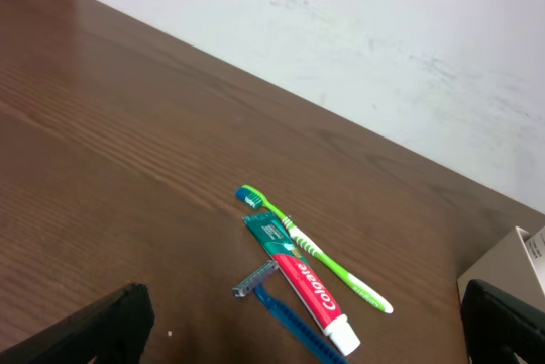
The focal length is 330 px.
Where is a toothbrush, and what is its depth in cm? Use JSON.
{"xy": [248, 193], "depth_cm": 33.3}
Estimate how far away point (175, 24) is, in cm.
58.0
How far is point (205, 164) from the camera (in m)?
0.359
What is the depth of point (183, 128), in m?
0.393
